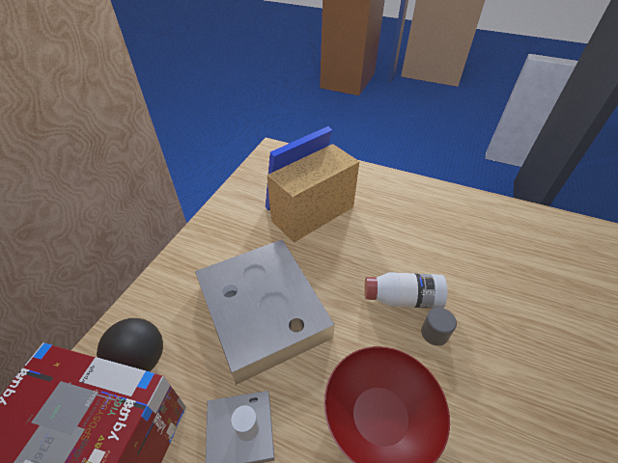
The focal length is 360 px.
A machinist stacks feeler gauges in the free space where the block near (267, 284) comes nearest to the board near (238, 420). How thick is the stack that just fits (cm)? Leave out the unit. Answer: 1.6
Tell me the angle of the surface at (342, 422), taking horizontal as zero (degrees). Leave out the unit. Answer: 39
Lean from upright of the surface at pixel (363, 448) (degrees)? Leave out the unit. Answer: 54
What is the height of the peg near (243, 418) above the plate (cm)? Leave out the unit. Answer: 3.4
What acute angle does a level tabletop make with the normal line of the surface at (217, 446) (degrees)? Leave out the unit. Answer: 90
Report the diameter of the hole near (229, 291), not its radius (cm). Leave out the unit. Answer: 1.9
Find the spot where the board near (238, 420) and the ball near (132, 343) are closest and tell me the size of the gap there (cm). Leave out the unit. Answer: 7.1
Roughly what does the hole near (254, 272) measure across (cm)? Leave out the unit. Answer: 3.0
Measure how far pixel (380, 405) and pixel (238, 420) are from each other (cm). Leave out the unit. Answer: 15.5
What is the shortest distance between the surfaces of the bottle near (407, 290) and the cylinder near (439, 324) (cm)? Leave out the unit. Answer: 1.0
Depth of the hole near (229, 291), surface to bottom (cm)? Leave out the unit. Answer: 1.3
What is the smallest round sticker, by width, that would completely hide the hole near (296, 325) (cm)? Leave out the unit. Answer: 1.9
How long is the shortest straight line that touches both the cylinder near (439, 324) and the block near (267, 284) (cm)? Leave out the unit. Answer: 11.1
